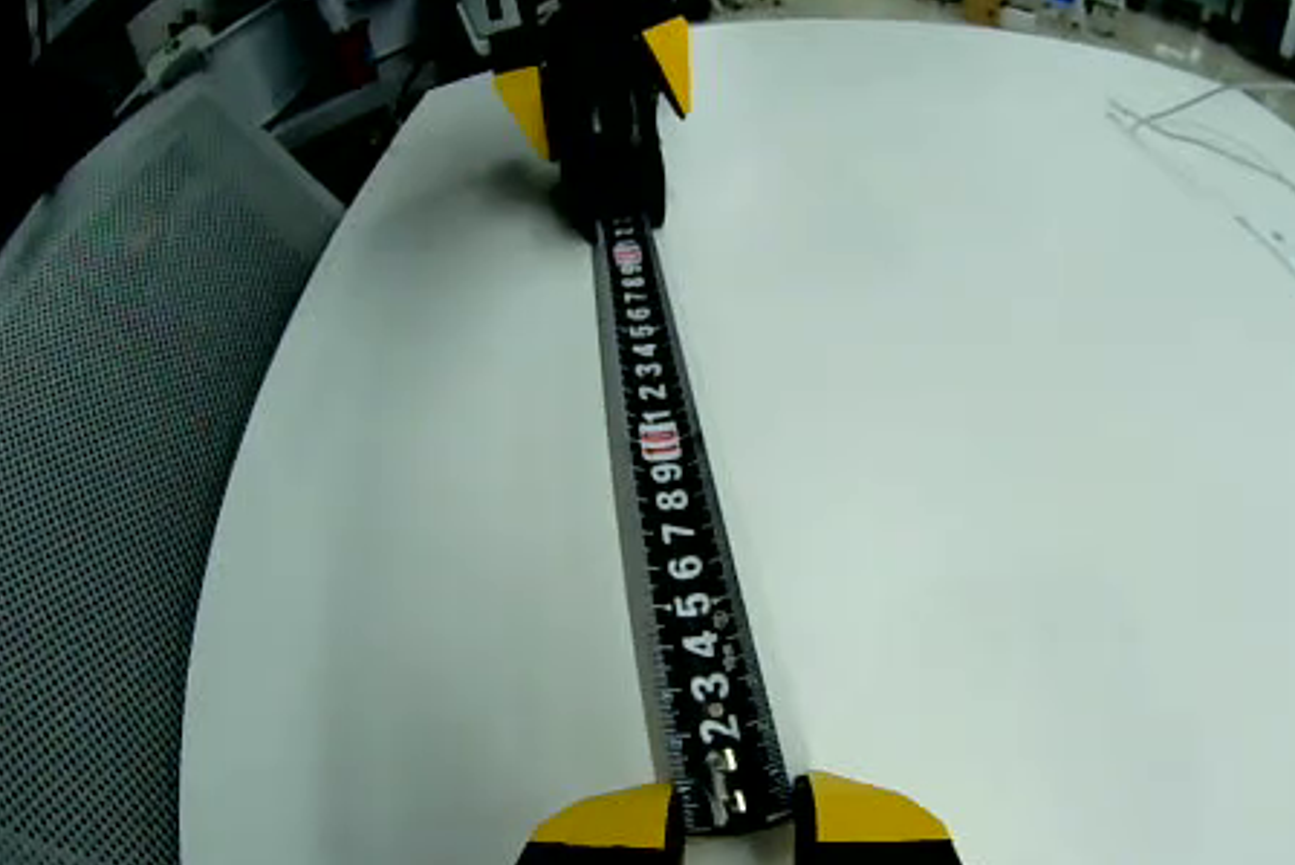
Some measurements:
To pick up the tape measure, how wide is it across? 27 millimetres
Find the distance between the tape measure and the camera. 131 millimetres
